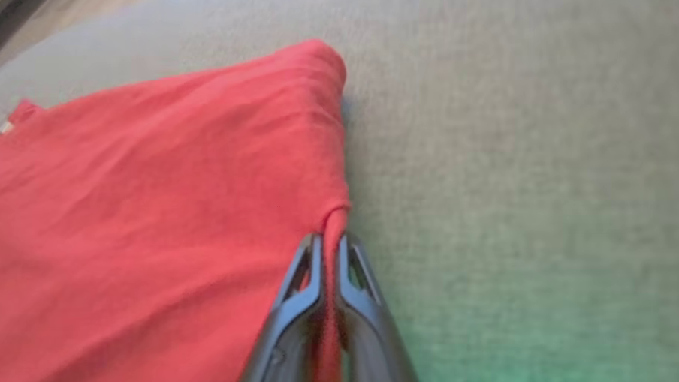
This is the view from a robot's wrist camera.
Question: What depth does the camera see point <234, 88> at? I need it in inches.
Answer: Approx. 4.8 in.

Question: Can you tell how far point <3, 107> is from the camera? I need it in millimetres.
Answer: Approx. 300 mm.

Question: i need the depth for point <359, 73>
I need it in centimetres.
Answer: Approx. 16.6 cm.

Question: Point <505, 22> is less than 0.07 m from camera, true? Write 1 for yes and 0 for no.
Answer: 0

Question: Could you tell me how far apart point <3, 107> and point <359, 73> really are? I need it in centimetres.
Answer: Approx. 32.5 cm.

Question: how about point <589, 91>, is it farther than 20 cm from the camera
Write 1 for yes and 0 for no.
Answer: 0

